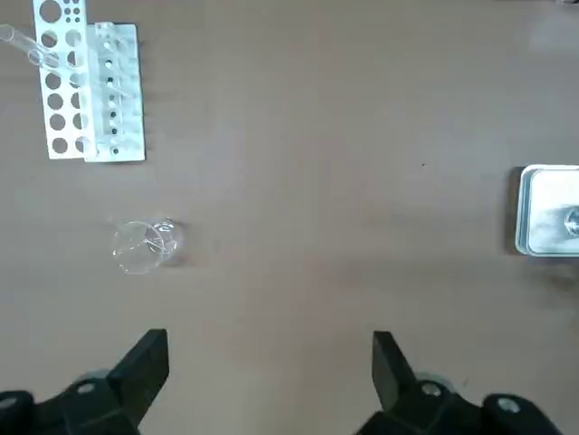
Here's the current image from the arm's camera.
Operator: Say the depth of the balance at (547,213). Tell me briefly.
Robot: Estimated at 561 millimeters.
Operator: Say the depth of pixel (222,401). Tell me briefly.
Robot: Estimated at 637 millimeters.
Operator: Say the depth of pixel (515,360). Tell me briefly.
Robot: Estimated at 621 millimeters.
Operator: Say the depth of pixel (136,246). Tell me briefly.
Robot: Estimated at 613 millimeters.
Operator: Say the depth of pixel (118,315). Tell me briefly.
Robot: Estimated at 625 millimeters.
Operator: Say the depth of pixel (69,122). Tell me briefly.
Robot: Estimated at 497 millimeters.
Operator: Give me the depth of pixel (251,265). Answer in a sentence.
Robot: It's about 613 millimeters away.
